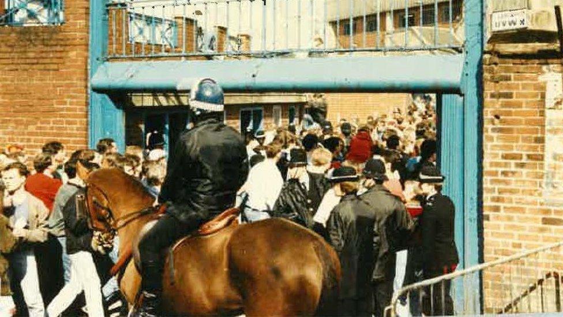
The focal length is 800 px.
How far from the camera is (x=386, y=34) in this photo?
35.1ft

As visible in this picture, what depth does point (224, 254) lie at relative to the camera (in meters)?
6.14

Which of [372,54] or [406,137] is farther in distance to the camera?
[406,137]

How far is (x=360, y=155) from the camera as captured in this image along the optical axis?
12531mm

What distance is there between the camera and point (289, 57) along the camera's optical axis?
1055 cm

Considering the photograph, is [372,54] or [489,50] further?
[372,54]

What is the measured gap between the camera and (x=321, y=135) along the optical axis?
16203mm

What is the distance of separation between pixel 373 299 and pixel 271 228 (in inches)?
99.4

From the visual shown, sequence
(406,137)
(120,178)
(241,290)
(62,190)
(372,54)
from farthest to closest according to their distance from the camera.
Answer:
(406,137), (372,54), (62,190), (120,178), (241,290)

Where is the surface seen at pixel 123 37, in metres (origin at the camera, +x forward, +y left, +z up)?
(11.69, 2.32, 1.78)

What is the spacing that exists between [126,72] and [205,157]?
5593 millimetres

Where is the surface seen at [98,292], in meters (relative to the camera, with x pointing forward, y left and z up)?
(8.47, 1.94, -1.43)

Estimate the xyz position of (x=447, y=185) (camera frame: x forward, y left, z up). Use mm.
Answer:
(9352, -1957, -312)

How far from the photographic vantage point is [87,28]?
1173 cm

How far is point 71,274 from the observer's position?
876cm

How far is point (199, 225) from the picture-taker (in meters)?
6.33

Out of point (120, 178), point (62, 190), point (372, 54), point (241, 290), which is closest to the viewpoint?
point (241, 290)

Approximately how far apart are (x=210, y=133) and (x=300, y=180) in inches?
119

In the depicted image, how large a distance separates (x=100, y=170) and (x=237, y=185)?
5.01ft

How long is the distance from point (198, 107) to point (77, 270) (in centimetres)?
309

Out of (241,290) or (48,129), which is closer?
(241,290)

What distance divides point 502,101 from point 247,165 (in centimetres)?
363

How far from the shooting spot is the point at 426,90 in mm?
9328
